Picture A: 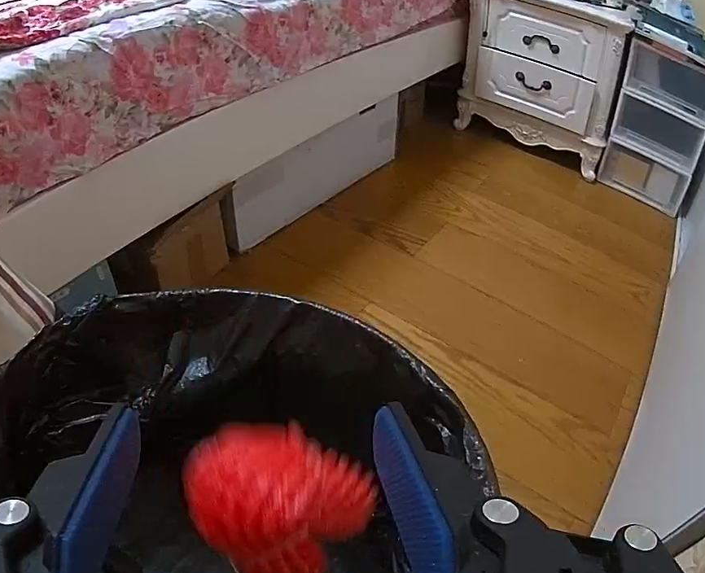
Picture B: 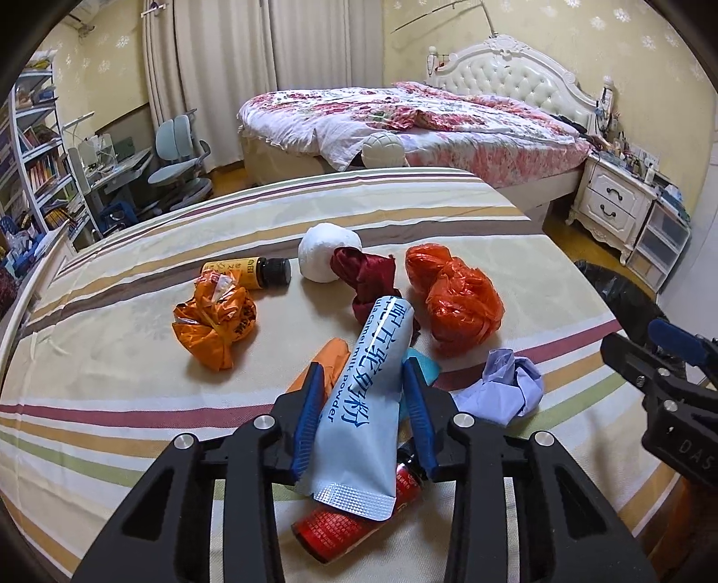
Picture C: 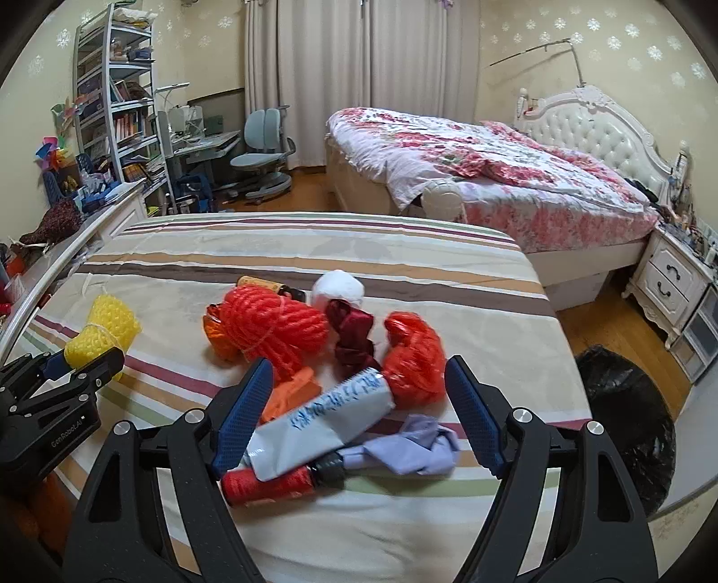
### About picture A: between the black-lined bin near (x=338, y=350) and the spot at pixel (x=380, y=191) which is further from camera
The spot at pixel (x=380, y=191) is farther.

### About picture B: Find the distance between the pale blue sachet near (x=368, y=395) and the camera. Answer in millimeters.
Approximately 100 mm.

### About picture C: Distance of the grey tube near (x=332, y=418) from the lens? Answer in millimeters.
It's roughly 142 mm from the lens.

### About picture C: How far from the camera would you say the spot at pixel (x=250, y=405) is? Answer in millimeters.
The camera is 86 mm from the spot at pixel (x=250, y=405).

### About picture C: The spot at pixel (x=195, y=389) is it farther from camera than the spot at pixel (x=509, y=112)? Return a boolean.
false

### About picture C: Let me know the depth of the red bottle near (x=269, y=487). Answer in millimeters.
Somewhere near 112 mm.

